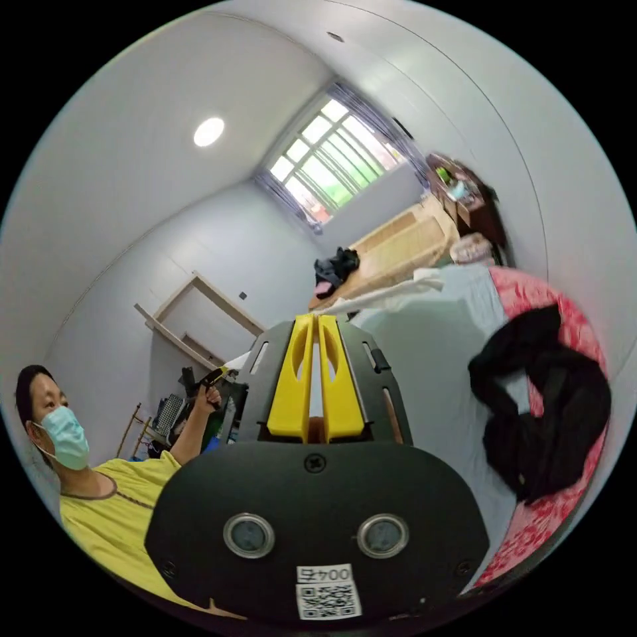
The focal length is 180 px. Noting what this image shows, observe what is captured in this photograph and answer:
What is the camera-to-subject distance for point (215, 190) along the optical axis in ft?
9.549

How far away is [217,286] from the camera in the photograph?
9.772 ft

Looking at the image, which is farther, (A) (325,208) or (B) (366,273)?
(A) (325,208)

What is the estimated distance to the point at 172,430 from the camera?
1.702m

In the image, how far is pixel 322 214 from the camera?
4016mm

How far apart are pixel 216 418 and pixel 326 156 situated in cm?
503.9

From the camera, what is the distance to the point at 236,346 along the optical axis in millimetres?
3402

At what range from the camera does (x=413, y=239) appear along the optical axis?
6.438 ft

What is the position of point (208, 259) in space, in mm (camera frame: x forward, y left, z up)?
(2909, 2026, 1172)

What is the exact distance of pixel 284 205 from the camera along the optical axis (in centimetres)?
401.4

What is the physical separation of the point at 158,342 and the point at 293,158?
449.0 centimetres

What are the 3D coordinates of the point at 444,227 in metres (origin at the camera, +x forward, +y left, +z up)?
(1.512, -1.303, 0.992)

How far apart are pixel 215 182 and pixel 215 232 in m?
1.074

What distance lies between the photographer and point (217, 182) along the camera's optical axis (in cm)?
273.6

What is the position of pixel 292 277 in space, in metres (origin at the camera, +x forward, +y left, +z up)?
(4.018, 0.604, 1.032)

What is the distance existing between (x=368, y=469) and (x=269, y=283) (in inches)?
152.16

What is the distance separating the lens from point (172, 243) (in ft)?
8.107

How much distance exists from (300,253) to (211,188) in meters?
2.513

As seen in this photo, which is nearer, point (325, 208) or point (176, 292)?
point (176, 292)

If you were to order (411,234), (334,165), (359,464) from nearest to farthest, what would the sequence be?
(359,464)
(411,234)
(334,165)

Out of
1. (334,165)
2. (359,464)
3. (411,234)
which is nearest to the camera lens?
(359,464)

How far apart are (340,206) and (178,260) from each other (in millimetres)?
3489

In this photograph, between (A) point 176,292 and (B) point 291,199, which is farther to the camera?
(B) point 291,199
